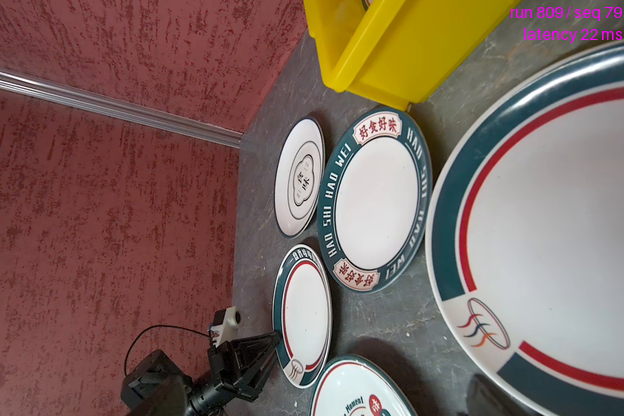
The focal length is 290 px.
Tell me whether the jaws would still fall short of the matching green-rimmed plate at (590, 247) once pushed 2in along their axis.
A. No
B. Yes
B
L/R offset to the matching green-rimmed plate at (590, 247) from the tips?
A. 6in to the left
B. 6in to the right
B
